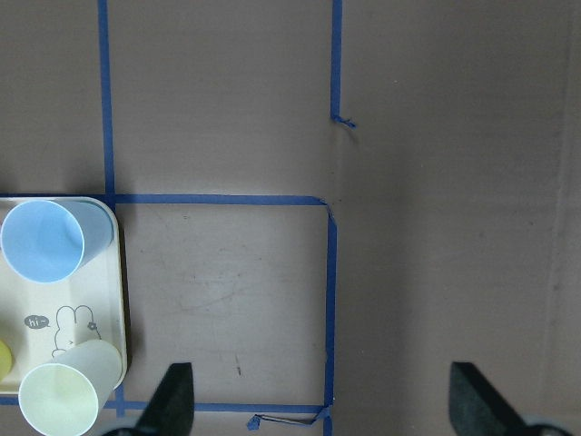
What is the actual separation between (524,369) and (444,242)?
0.564 ft

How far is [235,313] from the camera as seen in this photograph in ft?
1.534

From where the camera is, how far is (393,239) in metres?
0.453

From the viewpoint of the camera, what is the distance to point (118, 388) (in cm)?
48.3

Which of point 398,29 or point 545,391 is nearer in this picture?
point 398,29

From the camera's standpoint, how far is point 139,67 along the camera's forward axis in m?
0.436

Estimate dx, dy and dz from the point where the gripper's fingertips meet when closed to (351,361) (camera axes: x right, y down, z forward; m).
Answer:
(0.054, 0.102, 0.311)

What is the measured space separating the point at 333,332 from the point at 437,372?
125mm

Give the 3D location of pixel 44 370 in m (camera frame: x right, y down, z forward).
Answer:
(-0.245, 0.149, 0.415)

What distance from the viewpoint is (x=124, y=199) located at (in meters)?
0.455

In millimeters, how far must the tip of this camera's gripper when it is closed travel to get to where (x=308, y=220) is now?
298

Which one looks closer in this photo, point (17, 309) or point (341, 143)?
point (341, 143)

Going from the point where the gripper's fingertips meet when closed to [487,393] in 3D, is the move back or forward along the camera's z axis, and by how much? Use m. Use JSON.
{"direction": "back", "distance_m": 0.038}

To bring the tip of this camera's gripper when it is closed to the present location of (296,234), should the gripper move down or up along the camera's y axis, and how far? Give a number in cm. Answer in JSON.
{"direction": "up", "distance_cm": 4.1}

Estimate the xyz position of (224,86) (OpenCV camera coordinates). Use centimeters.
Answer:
(-7.1, -13.8, 43.7)

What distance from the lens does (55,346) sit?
1.571 ft

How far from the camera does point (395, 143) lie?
0.441 m

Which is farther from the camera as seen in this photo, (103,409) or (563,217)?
(103,409)

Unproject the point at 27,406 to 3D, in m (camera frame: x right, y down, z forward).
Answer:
(-0.255, 0.180, 0.403)

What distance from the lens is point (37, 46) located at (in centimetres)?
43.6

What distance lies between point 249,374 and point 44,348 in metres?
0.235

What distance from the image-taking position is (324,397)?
47.8 centimetres

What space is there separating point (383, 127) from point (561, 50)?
0.195 metres

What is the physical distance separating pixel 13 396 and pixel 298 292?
1.171 feet

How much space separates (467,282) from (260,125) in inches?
10.99
